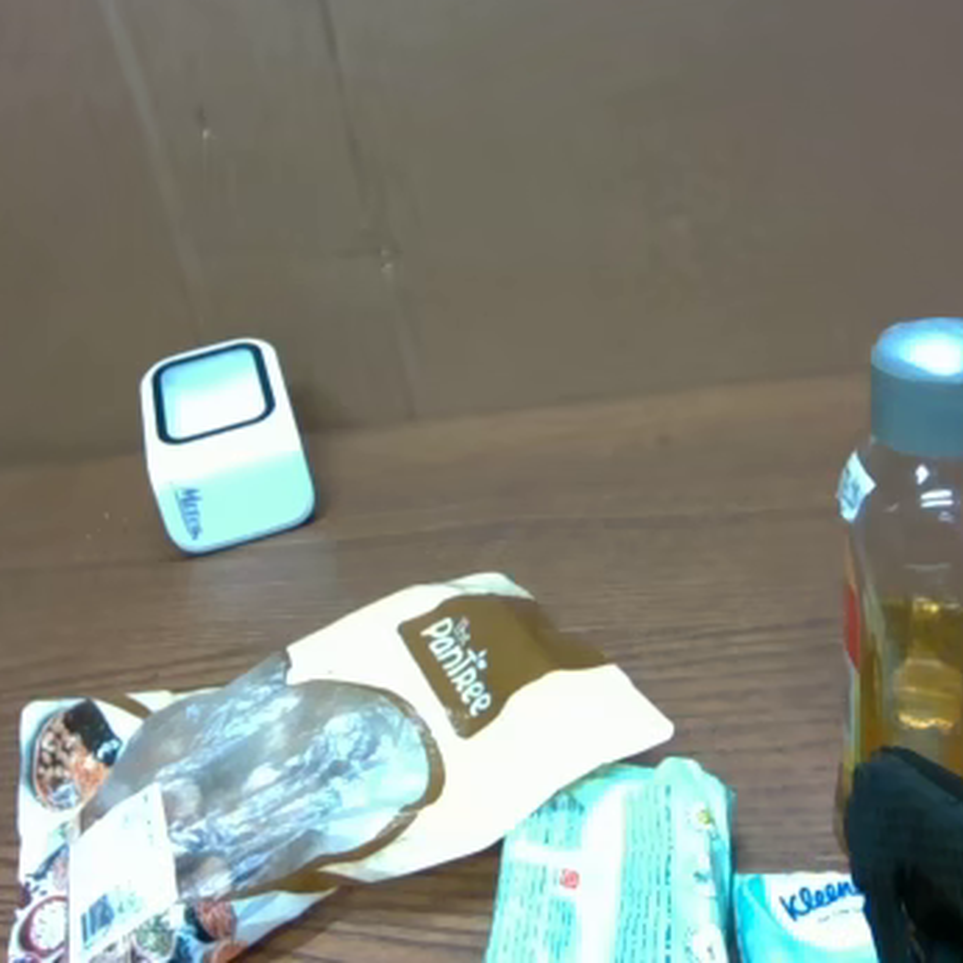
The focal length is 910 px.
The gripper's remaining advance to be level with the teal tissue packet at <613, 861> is 11.9 cm.
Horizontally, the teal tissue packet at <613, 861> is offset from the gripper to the right.
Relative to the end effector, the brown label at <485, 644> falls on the right.
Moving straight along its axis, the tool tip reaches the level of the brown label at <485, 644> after 21.5 cm.
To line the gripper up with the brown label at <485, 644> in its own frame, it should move 2.5 cm right and 13.9 cm down.
